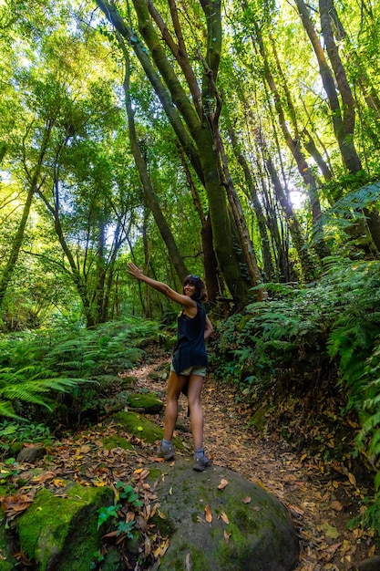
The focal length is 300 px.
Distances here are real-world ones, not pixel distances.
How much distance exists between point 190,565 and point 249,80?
9.40m

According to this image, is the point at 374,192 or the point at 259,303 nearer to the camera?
the point at 374,192

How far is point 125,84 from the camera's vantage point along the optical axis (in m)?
10.9

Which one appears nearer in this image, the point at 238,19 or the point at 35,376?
the point at 35,376

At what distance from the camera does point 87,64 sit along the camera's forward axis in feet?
46.1

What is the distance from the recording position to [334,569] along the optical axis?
2344 millimetres

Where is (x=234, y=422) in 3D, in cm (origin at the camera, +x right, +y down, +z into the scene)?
(73, 223, 493)

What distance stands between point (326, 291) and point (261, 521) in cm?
267

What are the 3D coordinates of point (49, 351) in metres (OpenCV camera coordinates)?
(-1.96, 0.92, 4.24)

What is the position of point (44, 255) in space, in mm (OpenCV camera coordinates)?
(-6265, -1273, 13031)

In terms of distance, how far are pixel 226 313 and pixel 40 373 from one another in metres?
5.57

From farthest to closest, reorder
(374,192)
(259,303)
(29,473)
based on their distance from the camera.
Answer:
(259,303)
(374,192)
(29,473)

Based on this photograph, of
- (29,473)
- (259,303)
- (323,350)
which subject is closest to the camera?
(29,473)

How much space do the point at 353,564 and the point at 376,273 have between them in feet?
8.22

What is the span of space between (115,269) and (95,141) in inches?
248

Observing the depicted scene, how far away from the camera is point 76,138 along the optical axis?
43.4 feet

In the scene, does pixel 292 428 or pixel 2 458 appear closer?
pixel 2 458

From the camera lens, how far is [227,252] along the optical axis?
7559 millimetres

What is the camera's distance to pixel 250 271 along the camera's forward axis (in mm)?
6871

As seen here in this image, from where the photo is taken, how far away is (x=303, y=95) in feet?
43.8

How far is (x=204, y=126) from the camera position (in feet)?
25.1

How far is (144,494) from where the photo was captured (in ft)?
8.34

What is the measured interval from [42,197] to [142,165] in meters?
6.19
